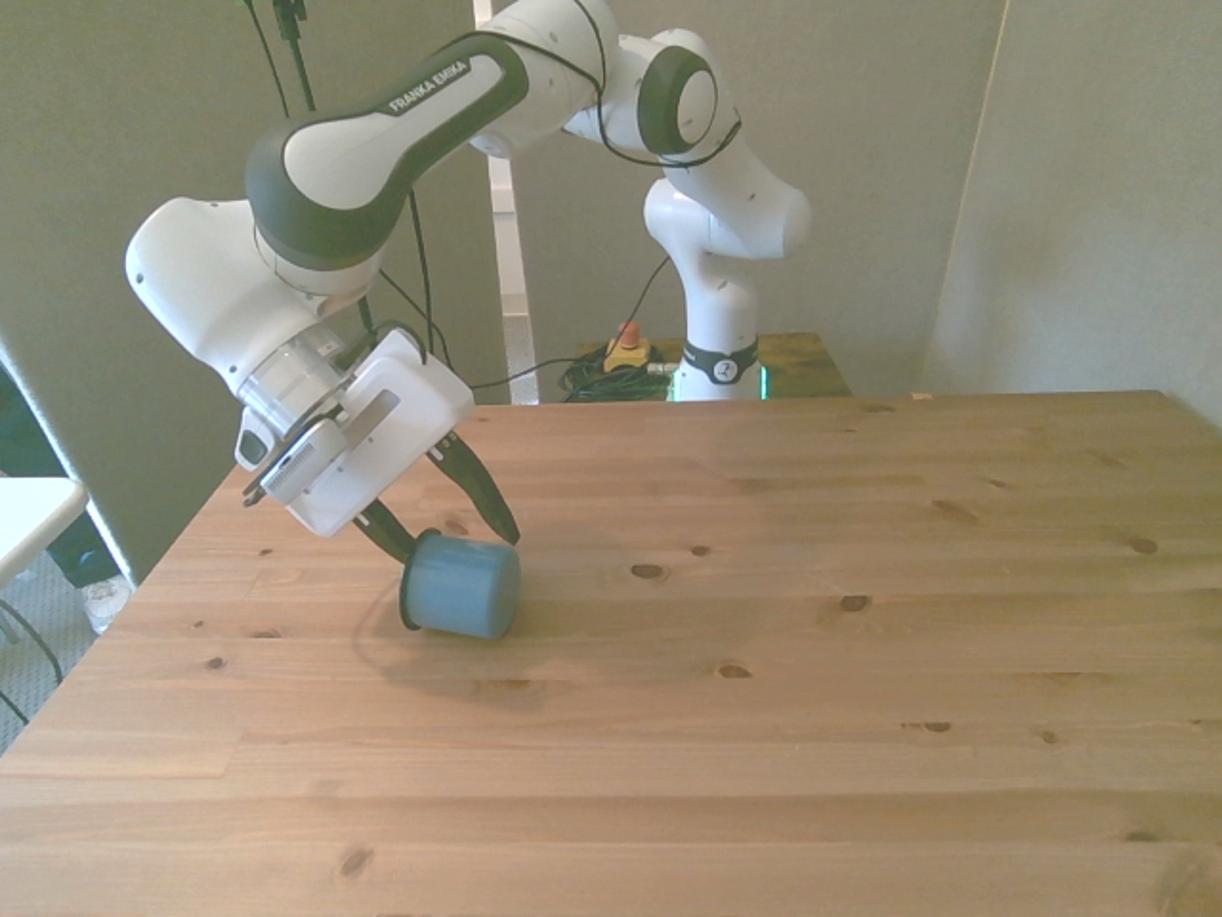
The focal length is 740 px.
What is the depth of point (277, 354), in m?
0.527
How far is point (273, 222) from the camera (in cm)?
48.2
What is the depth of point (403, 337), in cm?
52.5
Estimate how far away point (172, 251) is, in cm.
51.0
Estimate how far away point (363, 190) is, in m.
0.487
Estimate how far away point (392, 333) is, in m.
0.526
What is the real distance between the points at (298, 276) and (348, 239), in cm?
7.2
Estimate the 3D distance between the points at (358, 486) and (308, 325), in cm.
12.7
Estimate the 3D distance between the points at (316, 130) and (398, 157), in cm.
5.4
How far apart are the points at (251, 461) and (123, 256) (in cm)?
16.7
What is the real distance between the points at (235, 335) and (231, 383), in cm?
3.6
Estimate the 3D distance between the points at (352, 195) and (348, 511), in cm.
24.8
